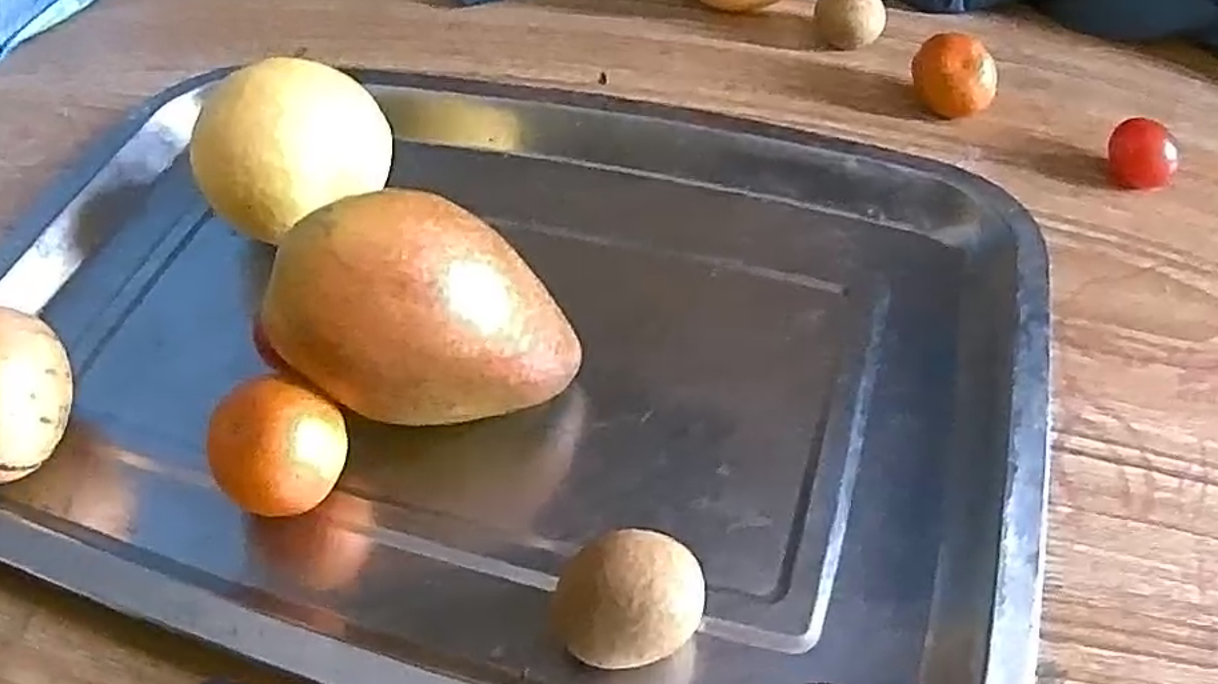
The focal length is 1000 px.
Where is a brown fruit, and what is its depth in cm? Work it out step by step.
Position in the image: (626, 598)
Endpoints: (550, 600), (706, 600)
Apparent size = 706 - 550 = 156 px
Actual size ≈ 3.0 cm
Depth = focal length × actual size / apparent size = 1000 × 3.0 / 156 = 19.2 cm
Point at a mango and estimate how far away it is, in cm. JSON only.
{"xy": [416, 308], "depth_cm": 20.3}
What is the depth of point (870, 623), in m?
0.20
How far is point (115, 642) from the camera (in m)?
0.21
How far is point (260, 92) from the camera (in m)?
0.25
